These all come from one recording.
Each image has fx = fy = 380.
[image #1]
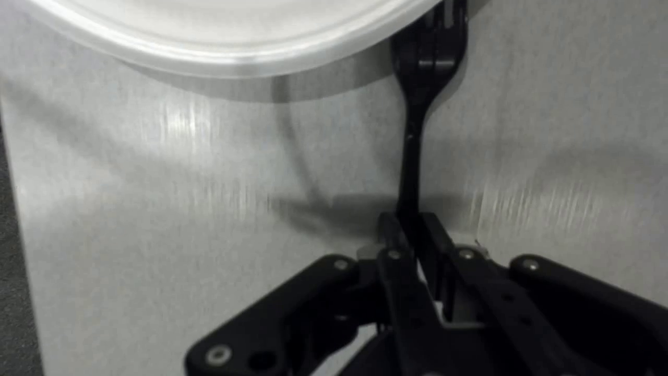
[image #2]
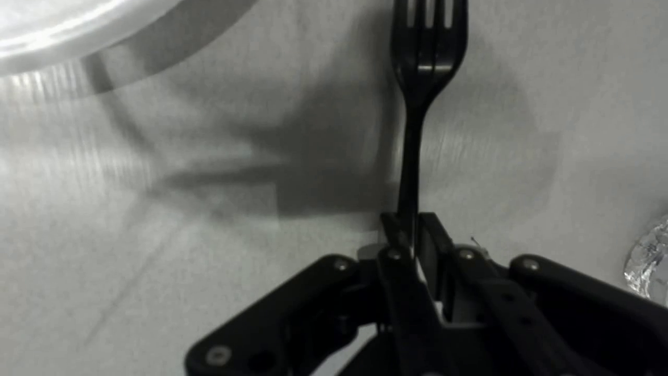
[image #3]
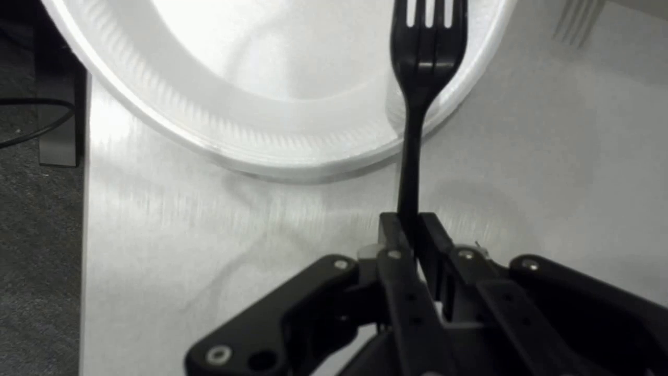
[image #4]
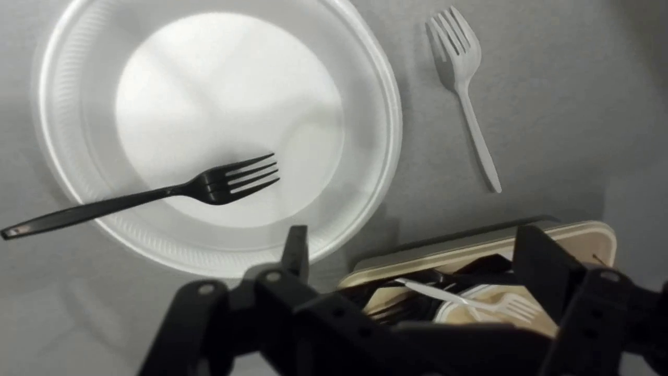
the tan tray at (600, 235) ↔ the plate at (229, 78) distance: 11 inches
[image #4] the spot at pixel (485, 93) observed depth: 11 inches
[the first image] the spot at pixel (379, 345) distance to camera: 4 inches
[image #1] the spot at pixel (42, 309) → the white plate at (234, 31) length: 6 inches
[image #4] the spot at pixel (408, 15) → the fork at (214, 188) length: 7 inches
